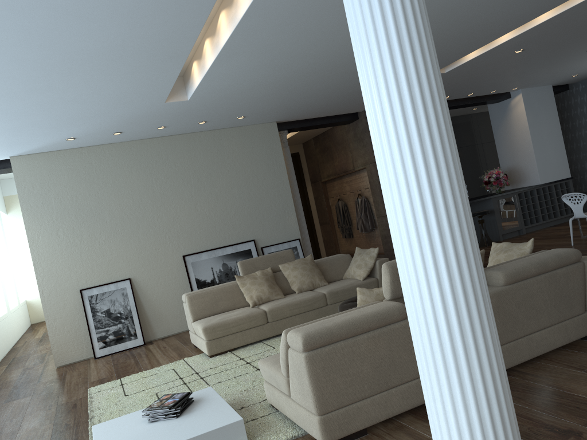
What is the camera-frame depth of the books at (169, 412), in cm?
365.9
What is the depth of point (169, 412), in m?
3.654
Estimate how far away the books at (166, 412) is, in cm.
366.5
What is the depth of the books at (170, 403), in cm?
365.9
